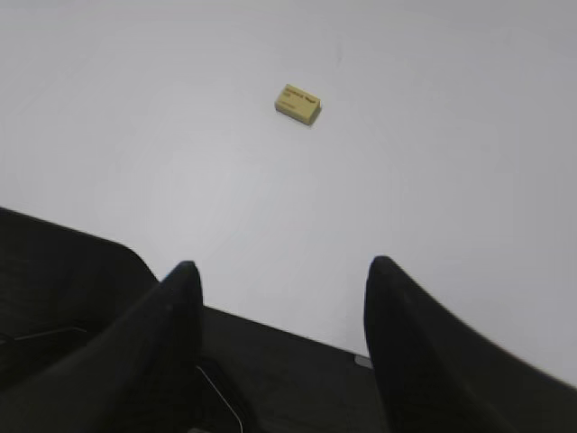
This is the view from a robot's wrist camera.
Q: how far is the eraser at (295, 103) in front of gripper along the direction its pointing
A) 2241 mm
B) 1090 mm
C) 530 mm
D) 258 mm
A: D
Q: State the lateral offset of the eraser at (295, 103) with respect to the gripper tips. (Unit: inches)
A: right: 0.5 in
